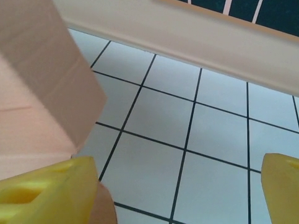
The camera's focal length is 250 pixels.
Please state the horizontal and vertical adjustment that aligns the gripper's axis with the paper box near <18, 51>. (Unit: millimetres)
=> 64mm to the left, then 39mm up.
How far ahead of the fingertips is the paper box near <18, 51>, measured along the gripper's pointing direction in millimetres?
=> 24mm.
